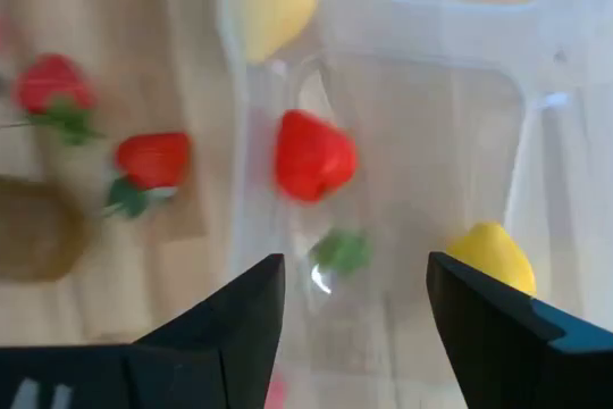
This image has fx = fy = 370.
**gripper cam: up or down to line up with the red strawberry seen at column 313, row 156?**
Up

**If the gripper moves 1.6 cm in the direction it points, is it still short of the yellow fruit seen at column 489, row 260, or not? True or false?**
True

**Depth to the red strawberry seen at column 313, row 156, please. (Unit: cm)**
Approximately 15.5 cm

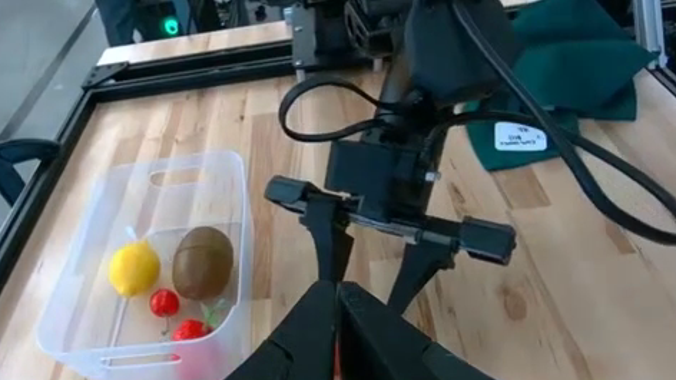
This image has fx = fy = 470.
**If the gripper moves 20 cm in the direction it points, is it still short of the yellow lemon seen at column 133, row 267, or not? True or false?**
True

